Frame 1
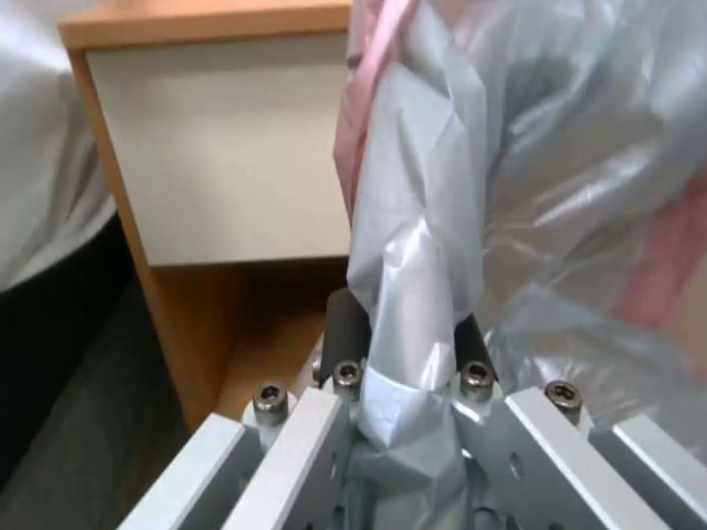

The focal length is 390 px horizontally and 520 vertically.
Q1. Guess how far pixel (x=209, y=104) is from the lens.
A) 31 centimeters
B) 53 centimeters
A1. A

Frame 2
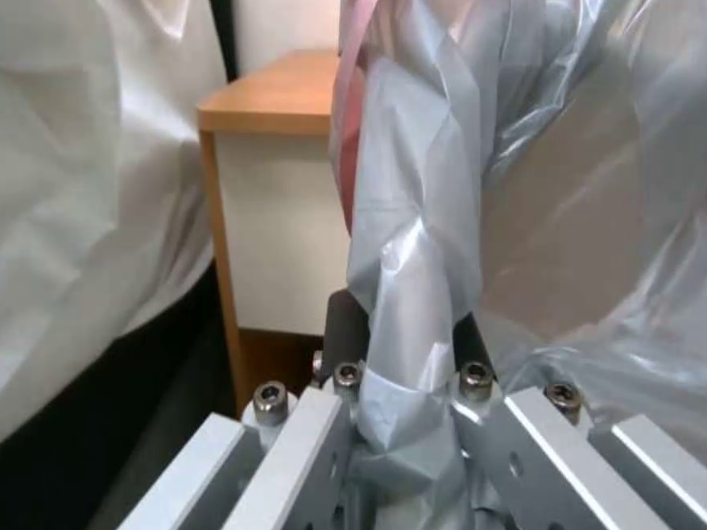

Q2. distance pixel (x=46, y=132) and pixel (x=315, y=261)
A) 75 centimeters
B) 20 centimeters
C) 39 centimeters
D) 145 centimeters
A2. B

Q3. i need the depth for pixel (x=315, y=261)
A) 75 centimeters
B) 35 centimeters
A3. B

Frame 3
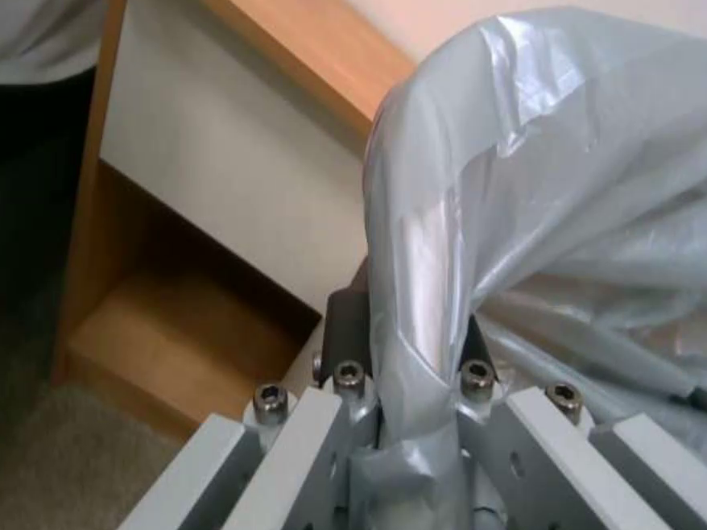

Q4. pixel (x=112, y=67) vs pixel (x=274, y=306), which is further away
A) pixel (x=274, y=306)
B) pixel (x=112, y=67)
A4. A

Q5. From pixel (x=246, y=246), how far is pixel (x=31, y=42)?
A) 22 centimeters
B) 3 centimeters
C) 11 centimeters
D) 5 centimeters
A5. A

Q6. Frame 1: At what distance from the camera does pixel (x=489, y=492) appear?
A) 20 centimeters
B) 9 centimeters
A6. B

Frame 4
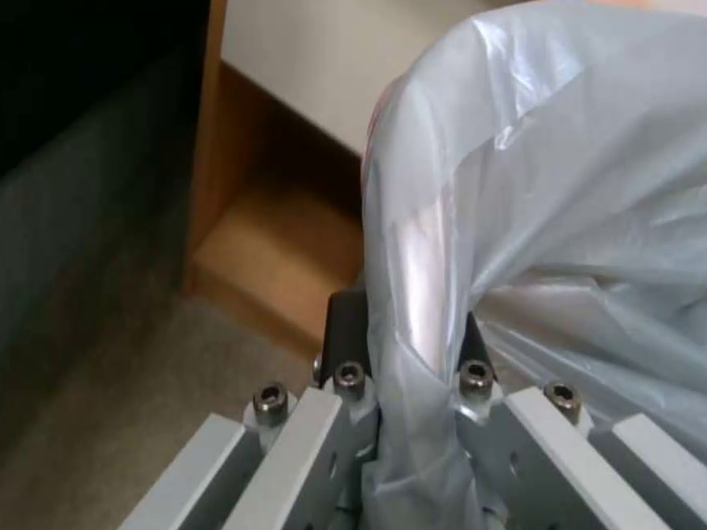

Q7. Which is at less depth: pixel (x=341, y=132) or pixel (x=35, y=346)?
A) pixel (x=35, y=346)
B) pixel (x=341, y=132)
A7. B

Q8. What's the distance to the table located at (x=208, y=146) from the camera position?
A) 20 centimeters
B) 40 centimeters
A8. B

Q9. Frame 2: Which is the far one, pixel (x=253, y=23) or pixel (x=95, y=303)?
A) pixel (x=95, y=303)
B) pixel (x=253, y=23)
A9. B

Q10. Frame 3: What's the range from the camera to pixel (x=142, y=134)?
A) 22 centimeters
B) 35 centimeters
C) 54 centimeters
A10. B

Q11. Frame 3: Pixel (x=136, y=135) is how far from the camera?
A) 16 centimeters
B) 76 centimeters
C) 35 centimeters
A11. C

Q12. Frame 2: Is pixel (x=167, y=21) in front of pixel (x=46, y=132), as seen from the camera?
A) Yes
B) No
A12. B

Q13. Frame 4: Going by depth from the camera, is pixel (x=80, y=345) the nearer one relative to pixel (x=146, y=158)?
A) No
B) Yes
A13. B

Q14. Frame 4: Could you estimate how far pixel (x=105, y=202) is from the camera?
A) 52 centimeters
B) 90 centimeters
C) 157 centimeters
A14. A

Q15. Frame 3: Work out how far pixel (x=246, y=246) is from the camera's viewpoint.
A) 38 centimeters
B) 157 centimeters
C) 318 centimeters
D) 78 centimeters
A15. A

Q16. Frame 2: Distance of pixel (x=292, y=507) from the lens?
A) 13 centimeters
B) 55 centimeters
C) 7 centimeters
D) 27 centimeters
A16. C

